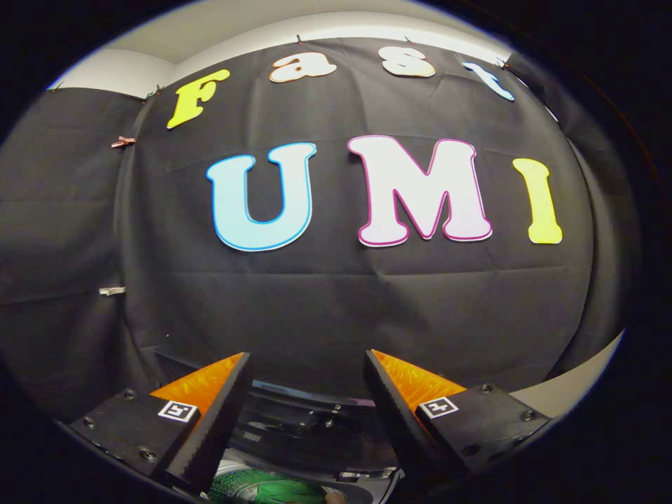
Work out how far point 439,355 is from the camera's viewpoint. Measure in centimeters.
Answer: 49.3
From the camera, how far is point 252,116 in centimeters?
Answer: 56.5
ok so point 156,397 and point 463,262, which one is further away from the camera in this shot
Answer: point 463,262
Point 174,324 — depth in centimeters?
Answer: 58.9
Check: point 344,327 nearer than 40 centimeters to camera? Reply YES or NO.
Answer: NO.
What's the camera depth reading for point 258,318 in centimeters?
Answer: 55.3
